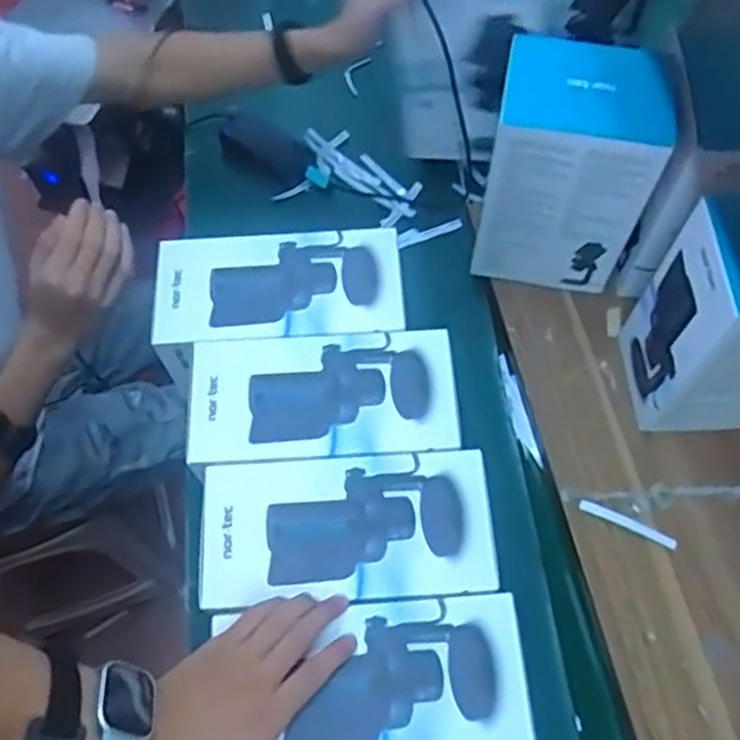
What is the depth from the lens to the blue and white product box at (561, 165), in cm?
74.5
